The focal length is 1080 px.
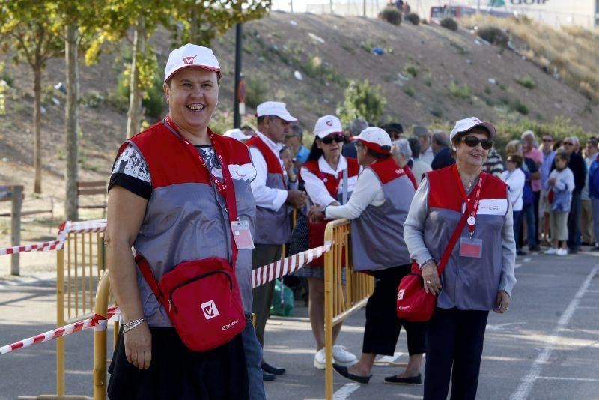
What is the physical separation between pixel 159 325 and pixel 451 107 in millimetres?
57965

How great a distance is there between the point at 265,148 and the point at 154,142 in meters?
4.00

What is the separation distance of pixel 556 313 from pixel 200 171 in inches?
333

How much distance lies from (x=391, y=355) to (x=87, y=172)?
23.0m

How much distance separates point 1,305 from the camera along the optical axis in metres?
12.0

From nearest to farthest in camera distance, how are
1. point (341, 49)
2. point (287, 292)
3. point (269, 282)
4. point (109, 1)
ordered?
point (269, 282), point (287, 292), point (109, 1), point (341, 49)

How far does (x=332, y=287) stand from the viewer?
7.97m

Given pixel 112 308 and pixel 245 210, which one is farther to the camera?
pixel 112 308

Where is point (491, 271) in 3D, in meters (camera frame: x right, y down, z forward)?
(1.10, 0.41, 6.18)

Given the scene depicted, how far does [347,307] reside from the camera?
8.49 m

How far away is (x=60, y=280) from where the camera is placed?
7566mm

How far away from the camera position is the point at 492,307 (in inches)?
243

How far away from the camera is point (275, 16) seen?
68.5 meters

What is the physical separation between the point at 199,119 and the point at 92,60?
19.7 metres

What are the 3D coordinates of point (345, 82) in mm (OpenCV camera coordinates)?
(2477, -6303, 58000)

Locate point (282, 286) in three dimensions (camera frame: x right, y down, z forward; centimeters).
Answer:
(-18, 91, 1134)

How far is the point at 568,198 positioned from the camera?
1858 centimetres

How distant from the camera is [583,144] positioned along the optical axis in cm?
3556

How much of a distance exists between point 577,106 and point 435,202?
66.9 metres

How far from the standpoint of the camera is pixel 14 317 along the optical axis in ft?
36.7

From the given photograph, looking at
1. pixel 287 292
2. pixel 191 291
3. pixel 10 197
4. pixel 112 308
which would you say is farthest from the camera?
pixel 10 197

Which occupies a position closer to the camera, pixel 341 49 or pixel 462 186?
pixel 462 186

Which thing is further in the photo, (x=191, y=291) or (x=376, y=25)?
(x=376, y=25)
